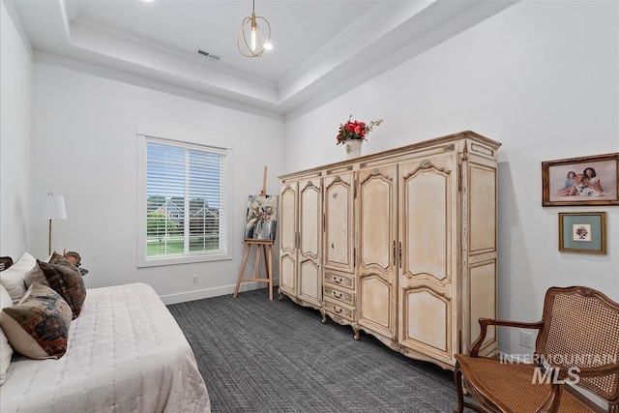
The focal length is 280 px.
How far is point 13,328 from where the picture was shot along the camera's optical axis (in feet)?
4.85

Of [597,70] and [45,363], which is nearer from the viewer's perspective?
[45,363]

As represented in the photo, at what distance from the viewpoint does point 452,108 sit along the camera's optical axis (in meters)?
2.87

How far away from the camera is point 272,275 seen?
4996mm

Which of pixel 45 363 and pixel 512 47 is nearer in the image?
pixel 45 363

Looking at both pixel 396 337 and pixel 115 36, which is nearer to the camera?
pixel 396 337

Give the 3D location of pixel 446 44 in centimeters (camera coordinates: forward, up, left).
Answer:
(291, 167, -141)

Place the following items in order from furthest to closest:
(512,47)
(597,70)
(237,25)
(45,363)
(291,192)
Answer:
(291,192)
(237,25)
(512,47)
(597,70)
(45,363)

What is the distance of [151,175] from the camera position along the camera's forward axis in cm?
415

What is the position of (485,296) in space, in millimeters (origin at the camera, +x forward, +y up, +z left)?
(2322, -740, -1444)

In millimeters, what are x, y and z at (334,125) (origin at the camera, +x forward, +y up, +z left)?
(4312, 1241, -377)

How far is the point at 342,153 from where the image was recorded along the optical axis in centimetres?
418

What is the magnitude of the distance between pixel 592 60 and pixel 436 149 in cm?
120

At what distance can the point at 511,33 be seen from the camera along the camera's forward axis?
2457 mm

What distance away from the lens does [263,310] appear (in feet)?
12.8

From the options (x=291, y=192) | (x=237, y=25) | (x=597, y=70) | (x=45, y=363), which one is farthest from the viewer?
(x=291, y=192)

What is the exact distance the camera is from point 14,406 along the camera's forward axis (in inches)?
47.3

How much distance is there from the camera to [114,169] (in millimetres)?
3793

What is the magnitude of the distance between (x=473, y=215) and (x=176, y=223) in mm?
3988

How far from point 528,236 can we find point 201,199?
13.9ft

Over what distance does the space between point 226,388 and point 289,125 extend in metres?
4.31

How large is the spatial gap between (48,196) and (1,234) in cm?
62

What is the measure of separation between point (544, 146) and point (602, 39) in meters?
0.78
